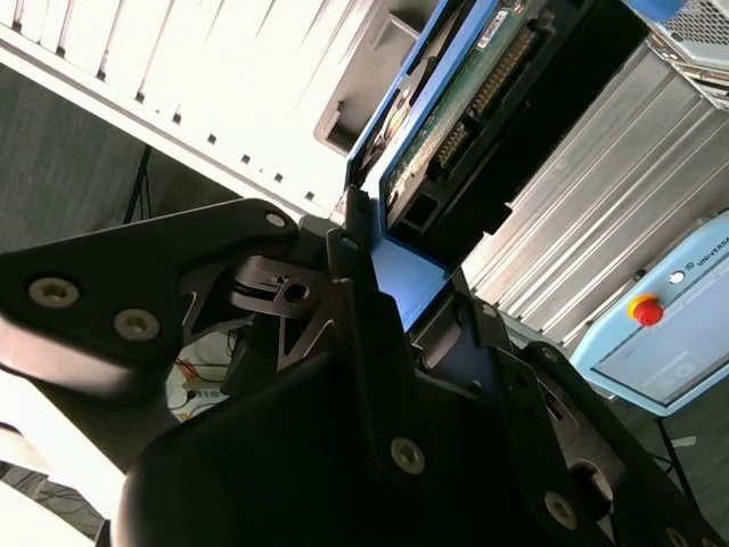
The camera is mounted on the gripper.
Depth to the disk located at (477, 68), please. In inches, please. Somewhere near 4.6 inches.
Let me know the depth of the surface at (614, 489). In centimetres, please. About 9.3 centimetres from the camera.
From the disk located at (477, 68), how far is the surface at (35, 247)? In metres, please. My estimate is 0.106 metres.
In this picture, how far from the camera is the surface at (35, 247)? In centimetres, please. It's about 7.3 centimetres away.
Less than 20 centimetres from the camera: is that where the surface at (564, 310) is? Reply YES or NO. NO
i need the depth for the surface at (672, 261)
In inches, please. Its depth is about 19.7 inches.
